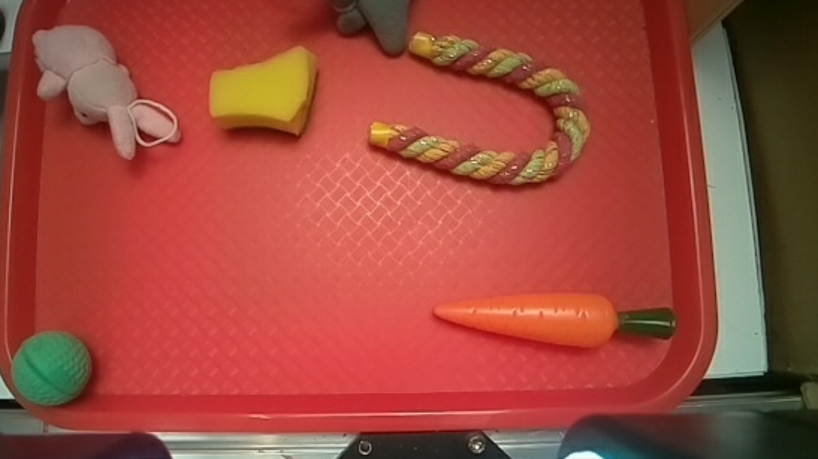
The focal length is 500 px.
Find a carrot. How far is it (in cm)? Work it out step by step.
Pixel: (545, 319)
Edges: (443, 320), (676, 320)
Size in pixels = 676 − 443 = 233 px
True size ≈ 12.5 cm
Distance from the camera = focal length × true size ÷ size in pixels = 500 × 12.5 ÷ 233 = 26.8 cm
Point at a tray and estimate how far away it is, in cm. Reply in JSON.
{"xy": [274, 265], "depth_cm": 28.0}
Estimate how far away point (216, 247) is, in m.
0.28
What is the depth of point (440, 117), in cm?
28.6
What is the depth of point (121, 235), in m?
0.28
